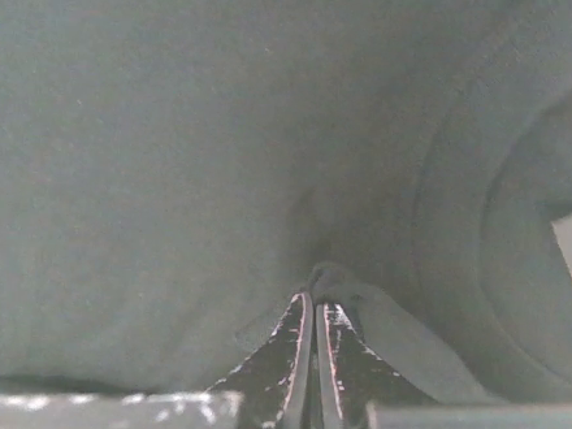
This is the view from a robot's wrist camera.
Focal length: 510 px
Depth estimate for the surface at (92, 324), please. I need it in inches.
Around 11.1 inches.
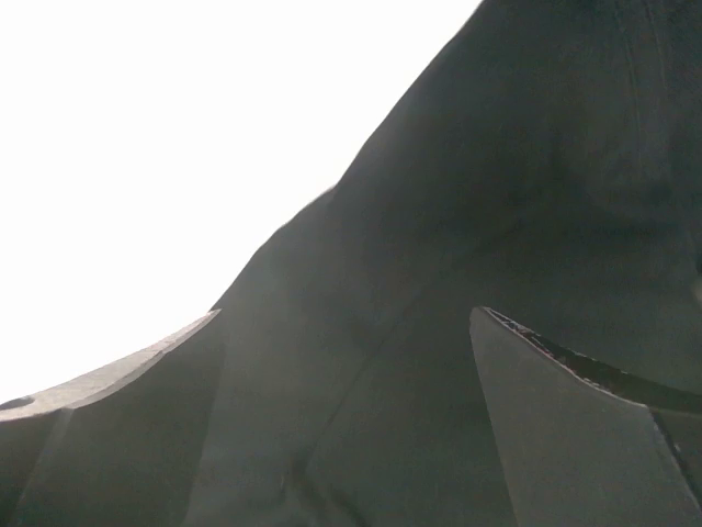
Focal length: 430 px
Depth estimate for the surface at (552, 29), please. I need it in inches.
Around 5.5 inches.
